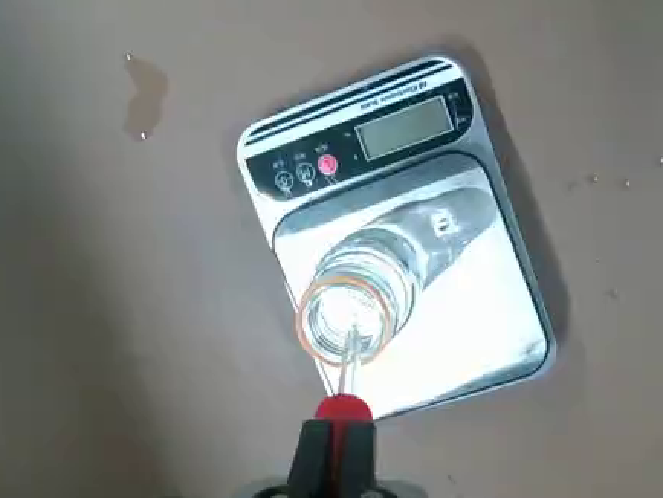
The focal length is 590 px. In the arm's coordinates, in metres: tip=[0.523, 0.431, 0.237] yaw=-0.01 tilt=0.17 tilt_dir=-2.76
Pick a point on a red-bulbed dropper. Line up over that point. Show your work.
Red-bulbed dropper: pixel (342, 408)
Going straight down, the gripper lands at: (395, 318)
Offset right in the image ≈ -0.001 m
Offset up in the image ≈ 0.008 m, after correcting for the viewing angle (in raw pixels, the point is below the landing spot)
Image right, in the arm's axes = (cos(yaw), sin(yaw)) = (cos(-0.01), sin(-0.01)) = (1.000, -0.010)
Image up, in the arm's axes = (-sin(yaw), cos(yaw)) = (0.010, 1.000)
Move = offset right × image right + offset up × image up = -0.001 × (1.000, -0.010) + 0.008 × (0.010, 1.000) = (-0.001, 0.008) m
New position = tip + move = (0.523, 0.431) + (-0.001, 0.008) = (0.522, 0.439) m
Length of the move = √((-0.001)² + 0.008²) = 0.008 m
Lined up before moving (within 0.02 m)? 0.008 < 0.02, so yes
